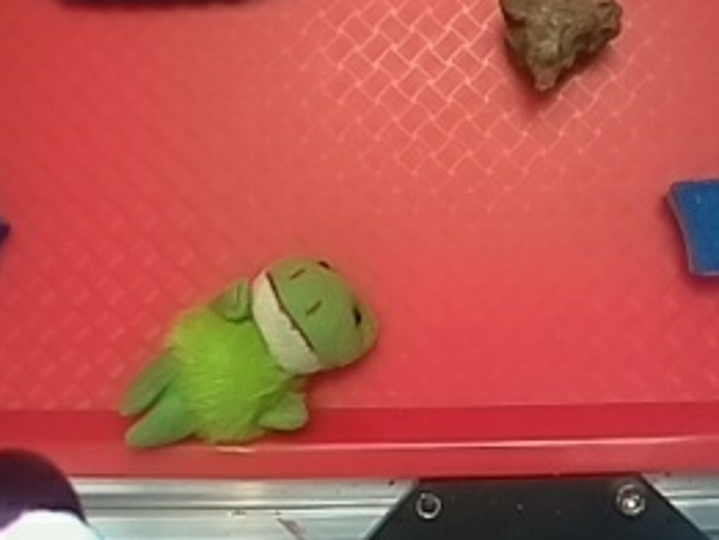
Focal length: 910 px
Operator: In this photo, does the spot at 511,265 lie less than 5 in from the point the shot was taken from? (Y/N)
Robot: N.
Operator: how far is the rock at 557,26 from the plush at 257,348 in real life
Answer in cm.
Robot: The distance is about 13.1 cm.
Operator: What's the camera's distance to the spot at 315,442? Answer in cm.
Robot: Somewhere near 27.7 cm.
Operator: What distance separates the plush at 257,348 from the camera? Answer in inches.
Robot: Somewhere near 10.4 in.
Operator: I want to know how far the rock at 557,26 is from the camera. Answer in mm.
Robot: I'd say 269 mm.
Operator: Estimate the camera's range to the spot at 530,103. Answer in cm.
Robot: It's 28.7 cm away.
